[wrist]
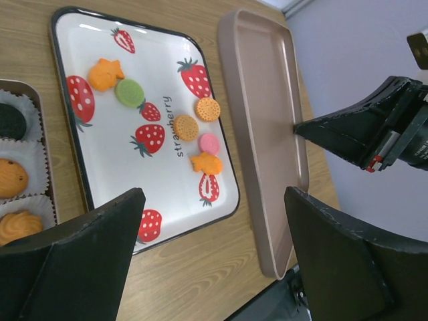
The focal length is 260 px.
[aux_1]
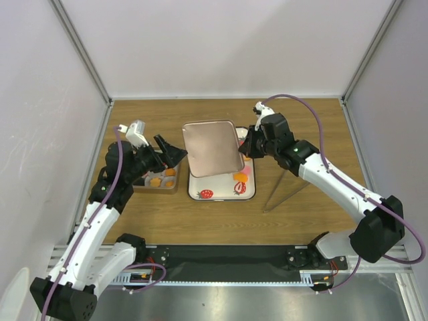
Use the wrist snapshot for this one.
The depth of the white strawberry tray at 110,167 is 14.2 inches.
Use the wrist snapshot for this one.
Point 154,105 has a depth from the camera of 16.9 inches.
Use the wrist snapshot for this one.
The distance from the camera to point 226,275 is 17.9 inches.
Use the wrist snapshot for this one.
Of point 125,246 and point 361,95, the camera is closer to point 125,246.
